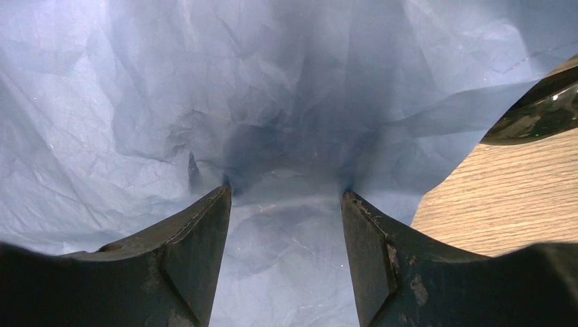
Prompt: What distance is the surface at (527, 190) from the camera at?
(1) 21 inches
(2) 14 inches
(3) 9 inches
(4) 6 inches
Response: (4)

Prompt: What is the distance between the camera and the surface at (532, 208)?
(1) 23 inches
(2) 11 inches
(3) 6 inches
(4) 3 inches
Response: (3)

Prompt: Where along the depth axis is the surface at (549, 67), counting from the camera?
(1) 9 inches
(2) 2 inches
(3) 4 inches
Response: (3)

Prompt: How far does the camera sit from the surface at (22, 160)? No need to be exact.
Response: 6 inches

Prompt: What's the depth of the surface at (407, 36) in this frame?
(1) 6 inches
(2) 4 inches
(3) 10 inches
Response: (2)

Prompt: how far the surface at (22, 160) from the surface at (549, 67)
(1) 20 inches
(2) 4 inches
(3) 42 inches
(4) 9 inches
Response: (4)

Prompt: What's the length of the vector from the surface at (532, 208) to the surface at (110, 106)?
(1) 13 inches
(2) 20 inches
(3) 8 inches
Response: (3)

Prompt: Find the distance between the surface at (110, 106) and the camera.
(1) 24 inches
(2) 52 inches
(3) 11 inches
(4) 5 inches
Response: (4)

